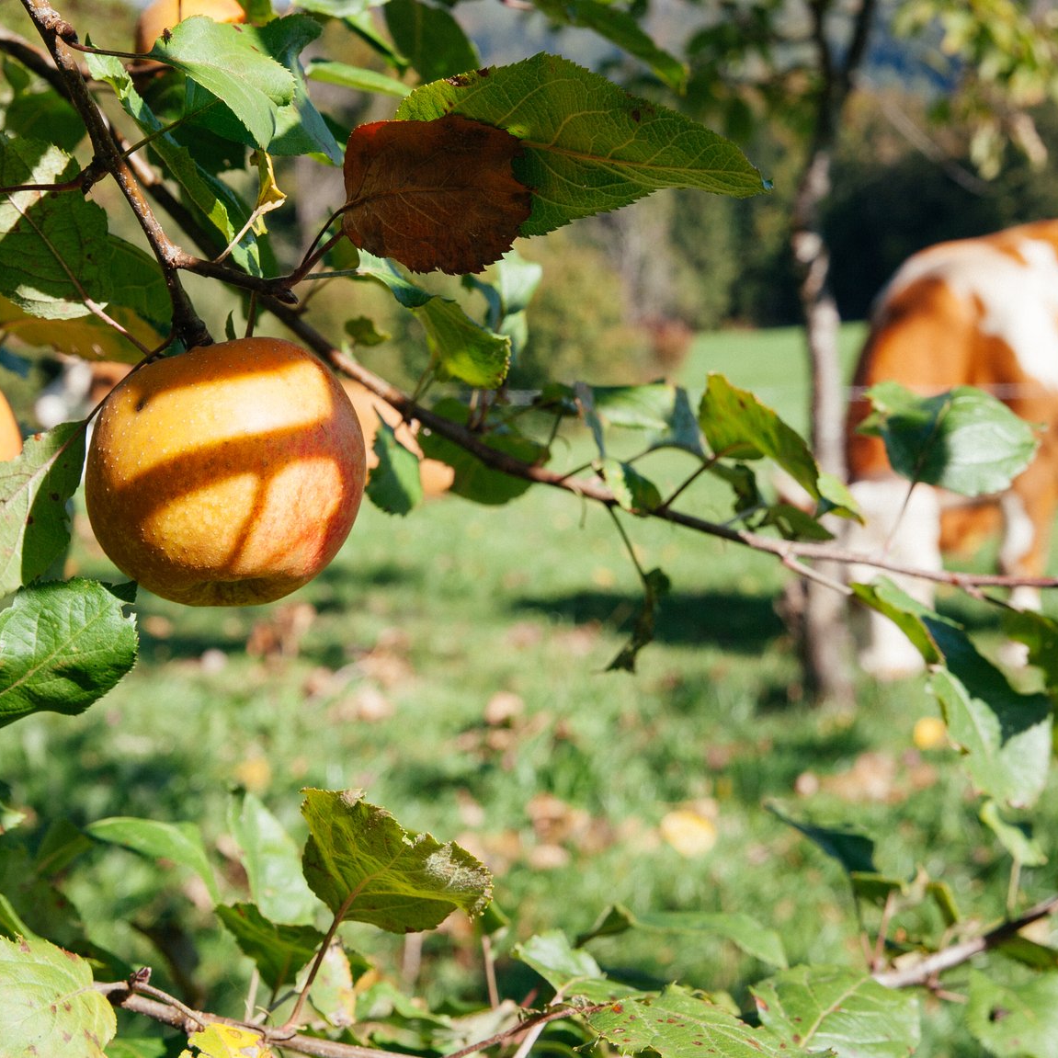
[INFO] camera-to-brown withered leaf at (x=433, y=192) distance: 41 cm.
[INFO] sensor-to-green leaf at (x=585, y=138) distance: 40 cm.
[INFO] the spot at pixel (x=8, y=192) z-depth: 44 cm.
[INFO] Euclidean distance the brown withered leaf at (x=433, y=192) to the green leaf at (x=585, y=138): 4 cm.
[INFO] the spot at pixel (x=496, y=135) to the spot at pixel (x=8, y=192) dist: 14 cm.
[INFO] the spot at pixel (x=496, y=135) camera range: 40 cm.
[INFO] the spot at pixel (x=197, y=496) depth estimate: 42 cm.
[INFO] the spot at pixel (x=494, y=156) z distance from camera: 41 cm.
